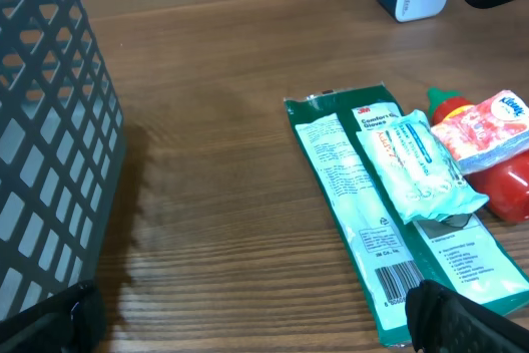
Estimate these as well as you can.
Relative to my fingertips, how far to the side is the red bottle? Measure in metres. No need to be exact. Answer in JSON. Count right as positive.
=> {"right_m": 0.22}
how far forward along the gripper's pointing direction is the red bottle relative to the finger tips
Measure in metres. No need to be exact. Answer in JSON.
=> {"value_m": 0.17}
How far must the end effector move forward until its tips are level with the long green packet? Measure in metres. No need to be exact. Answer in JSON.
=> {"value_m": 0.16}
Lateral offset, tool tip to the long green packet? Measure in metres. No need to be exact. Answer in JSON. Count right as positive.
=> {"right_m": 0.16}
